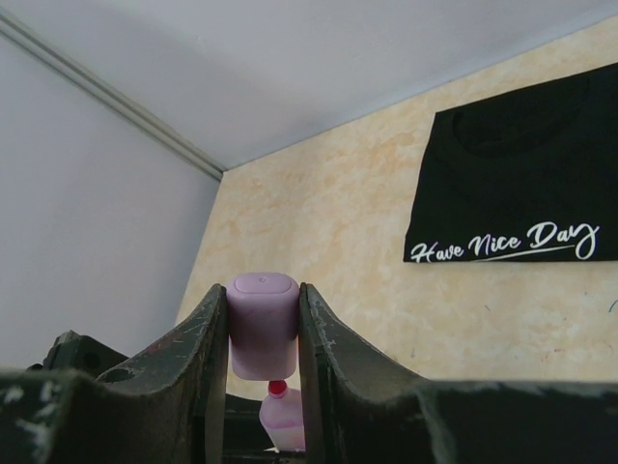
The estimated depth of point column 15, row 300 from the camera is 25.4 inches.
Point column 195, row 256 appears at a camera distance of 35.9 inches.
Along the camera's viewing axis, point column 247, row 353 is 5.4 inches out.
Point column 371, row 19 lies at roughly 22.5 inches from the camera.
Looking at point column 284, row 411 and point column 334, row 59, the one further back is point column 334, row 59.
